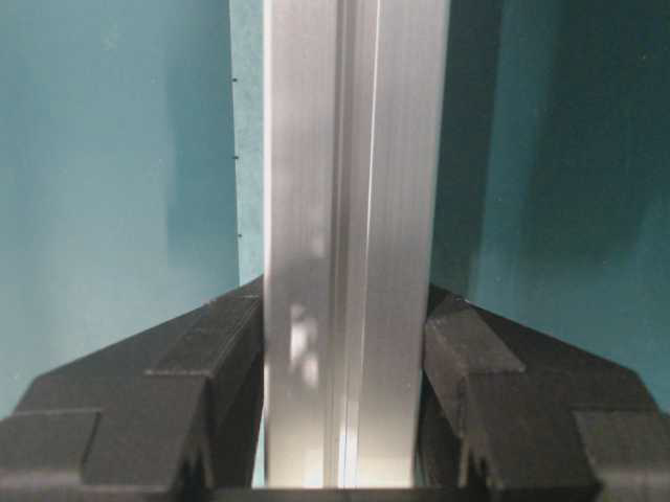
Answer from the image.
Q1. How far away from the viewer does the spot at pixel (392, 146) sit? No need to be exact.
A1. 0.11m

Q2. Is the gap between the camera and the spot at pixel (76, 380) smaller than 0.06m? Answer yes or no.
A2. no

